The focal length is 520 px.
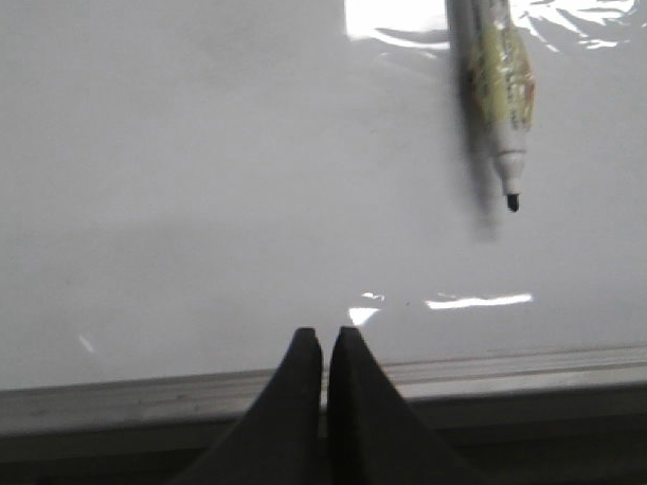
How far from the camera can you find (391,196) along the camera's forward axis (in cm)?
24.0

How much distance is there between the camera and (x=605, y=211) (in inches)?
9.52

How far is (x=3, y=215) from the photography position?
23.5 centimetres

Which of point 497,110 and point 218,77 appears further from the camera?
point 218,77

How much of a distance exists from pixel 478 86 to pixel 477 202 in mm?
53

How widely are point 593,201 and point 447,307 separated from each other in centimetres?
8.5

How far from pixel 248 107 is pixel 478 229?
0.396ft

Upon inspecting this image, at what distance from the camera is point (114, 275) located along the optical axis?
0.763 ft

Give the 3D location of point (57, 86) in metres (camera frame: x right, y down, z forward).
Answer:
(-0.123, -0.072, 0.242)

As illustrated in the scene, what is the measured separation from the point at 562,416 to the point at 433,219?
0.11 meters

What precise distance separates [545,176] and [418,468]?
20.5cm

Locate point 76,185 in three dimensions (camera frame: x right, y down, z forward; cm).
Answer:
(-11.1, -2.6, 23.7)

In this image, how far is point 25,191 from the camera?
23.6cm

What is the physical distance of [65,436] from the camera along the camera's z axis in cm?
22.2

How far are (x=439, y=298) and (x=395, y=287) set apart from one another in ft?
0.07

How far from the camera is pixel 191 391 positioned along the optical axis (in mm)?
223

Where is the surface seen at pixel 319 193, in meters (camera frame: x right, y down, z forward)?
(-0.002, -0.023, 0.239)

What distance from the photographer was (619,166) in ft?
0.80

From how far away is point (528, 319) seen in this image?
23.7 centimetres
